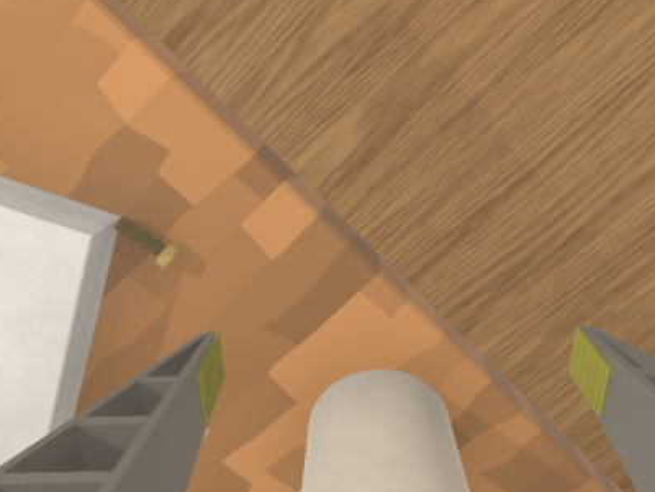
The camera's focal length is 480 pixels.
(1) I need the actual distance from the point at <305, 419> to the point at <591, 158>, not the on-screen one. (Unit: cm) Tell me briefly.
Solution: Roughly 79.1 cm.
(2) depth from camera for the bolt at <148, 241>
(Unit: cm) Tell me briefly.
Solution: 22.9 cm or so.
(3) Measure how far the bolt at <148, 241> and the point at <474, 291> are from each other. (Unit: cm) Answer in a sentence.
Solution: It's about 81.3 cm.
